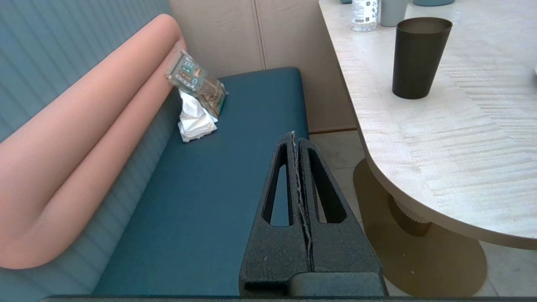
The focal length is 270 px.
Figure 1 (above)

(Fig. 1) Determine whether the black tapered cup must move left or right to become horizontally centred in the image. Left
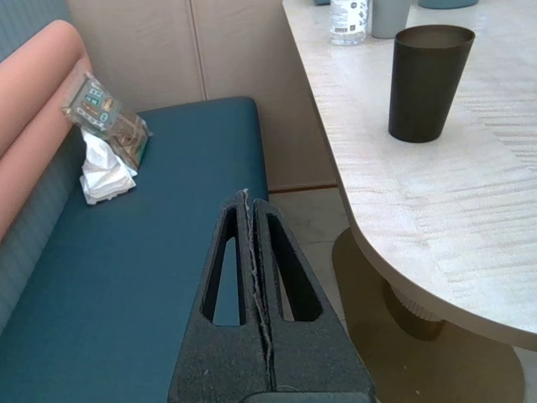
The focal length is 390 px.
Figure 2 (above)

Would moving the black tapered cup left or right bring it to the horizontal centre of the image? Left
